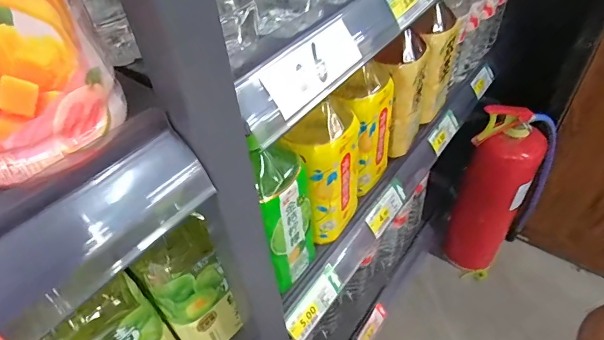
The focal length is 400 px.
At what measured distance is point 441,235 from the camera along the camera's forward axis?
105.1 cm

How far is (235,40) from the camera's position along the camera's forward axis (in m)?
0.25

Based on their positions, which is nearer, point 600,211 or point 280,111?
point 280,111

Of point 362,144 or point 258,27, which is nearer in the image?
point 258,27

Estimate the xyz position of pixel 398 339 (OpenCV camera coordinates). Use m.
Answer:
(0.200, 0.350, 0.823)

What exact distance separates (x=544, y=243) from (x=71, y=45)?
1.08m

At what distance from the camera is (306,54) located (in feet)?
0.91

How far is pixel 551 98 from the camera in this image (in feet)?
4.10

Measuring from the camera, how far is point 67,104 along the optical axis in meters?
0.17

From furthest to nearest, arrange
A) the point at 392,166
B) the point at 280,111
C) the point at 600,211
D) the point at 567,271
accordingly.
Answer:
the point at 567,271
the point at 600,211
the point at 392,166
the point at 280,111

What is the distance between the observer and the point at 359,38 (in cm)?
30.9

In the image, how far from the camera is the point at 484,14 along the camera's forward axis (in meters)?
0.69

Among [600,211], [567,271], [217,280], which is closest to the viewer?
[217,280]

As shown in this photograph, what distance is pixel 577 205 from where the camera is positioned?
890 mm

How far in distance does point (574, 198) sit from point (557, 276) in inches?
8.00

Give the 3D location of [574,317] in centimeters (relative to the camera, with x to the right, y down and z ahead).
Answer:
(61.1, 33.0, 89.4)

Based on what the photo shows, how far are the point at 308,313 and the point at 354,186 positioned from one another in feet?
0.52

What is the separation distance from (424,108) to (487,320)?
21.86 inches

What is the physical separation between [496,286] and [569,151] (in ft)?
1.13

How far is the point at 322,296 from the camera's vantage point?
0.48 m

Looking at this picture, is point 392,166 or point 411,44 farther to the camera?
point 392,166

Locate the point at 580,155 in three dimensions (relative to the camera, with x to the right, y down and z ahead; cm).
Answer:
(57.2, -2.9, 81.9)

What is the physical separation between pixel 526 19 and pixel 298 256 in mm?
1189
